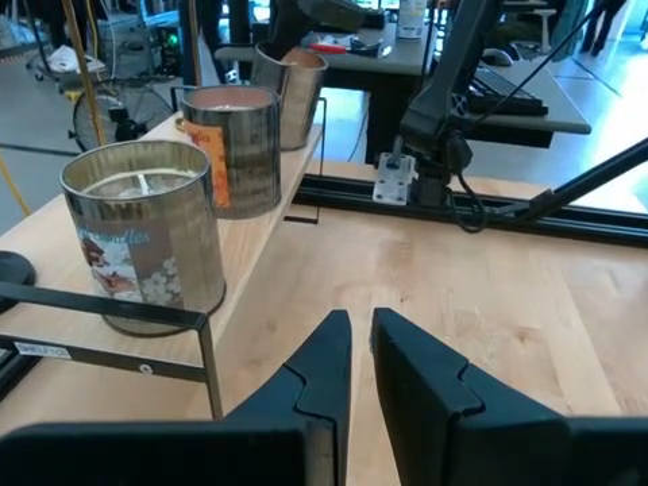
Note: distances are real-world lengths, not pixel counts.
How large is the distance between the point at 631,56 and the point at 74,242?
6.619 metres

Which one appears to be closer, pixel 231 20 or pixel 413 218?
pixel 413 218

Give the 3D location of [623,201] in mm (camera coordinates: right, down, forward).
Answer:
(482, -66, 708)

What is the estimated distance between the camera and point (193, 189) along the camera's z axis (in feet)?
0.712

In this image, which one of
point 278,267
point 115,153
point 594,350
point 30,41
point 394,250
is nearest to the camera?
point 115,153

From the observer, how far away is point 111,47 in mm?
4048

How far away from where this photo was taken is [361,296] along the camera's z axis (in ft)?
1.678

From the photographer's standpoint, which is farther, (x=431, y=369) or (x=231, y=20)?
(x=231, y=20)

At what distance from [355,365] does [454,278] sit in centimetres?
19.4

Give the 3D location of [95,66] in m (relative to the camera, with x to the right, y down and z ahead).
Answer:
(-2.096, -1.612, 3.950)

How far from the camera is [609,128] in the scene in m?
3.533

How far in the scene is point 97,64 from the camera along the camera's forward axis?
3.961m

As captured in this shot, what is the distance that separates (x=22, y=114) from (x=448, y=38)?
3965mm

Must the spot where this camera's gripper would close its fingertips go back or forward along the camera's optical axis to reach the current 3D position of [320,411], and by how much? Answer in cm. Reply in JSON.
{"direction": "back", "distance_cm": 5.0}

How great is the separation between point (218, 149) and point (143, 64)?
4.500m

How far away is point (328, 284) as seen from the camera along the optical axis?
0.528m

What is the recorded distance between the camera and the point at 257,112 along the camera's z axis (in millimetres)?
318

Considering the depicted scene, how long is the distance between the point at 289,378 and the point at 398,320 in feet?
0.117

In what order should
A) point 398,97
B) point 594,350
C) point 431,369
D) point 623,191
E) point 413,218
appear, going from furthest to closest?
1. point 398,97
2. point 623,191
3. point 413,218
4. point 594,350
5. point 431,369

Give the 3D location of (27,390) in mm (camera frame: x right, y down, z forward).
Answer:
(-265, 132, 381)

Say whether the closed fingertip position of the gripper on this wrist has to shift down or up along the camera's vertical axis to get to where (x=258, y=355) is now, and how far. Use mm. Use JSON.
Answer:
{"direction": "down", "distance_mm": 91}

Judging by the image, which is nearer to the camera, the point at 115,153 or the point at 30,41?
the point at 115,153

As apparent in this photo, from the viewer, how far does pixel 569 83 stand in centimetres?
471.0

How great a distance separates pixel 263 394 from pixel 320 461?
0.024 metres

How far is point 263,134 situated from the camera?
1.087 feet

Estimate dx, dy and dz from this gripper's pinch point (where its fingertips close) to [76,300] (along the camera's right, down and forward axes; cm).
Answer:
(-13.4, 0.9, 10.8)

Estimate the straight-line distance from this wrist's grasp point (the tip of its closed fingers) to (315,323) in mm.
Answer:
368
